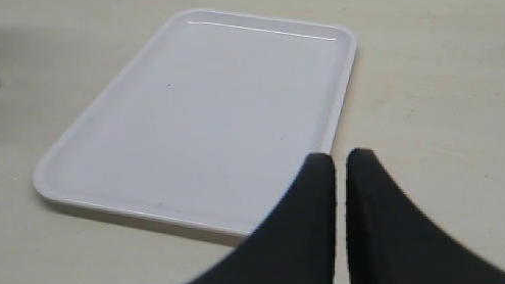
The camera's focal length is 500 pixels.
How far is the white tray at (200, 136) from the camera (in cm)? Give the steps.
Physical size ≈ 19.5 cm
Edge pixels: (99, 97), (331, 139)
Apparent size = sqrt((331 - 99)^2 + (139 - 97)^2) = 236 px
Depth = focal length * physical size / apparent size = 500 * 19.5 / 236 = 41.3 cm
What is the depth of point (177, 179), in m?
0.358
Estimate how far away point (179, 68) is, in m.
0.463
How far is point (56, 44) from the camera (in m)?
0.491
